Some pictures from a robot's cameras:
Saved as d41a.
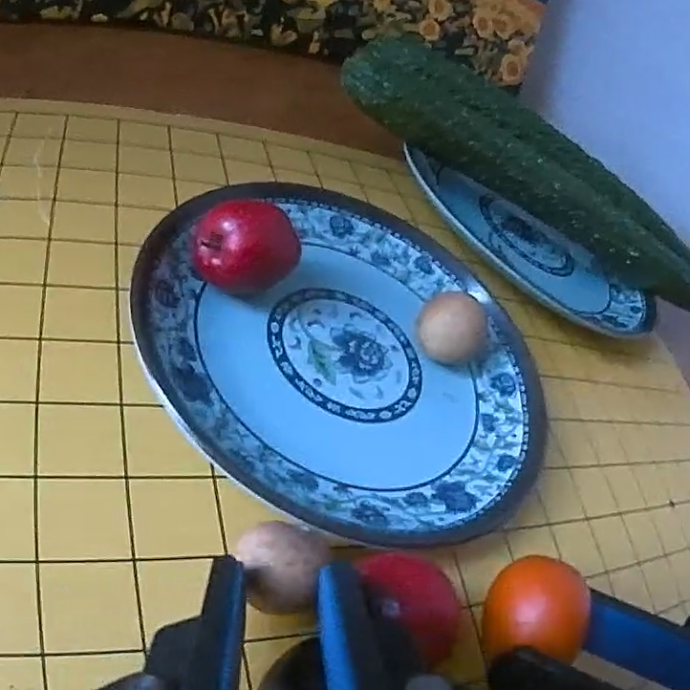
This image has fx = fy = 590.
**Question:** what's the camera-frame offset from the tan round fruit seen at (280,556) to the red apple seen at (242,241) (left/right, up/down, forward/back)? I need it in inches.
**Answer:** Left 0.4 in; up 3.3 in; forward 1.7 in.

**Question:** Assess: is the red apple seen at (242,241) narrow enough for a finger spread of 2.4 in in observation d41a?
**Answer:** Yes.

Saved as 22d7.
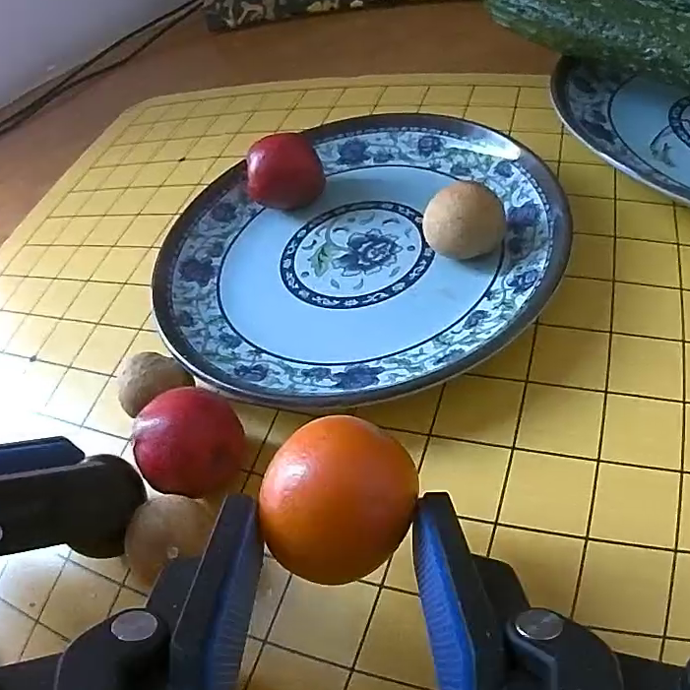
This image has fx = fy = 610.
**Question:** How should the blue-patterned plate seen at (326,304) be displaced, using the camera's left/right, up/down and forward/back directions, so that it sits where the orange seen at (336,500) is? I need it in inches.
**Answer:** Right 0.2 in; down 1.7 in; back 3.7 in.

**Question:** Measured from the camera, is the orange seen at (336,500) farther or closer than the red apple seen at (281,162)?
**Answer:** Closer.

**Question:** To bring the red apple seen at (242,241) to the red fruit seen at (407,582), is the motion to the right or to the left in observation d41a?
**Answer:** Right.

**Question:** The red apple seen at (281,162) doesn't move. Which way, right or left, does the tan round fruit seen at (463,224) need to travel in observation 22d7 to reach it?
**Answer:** Left.

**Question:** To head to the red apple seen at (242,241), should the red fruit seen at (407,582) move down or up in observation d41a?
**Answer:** Up.

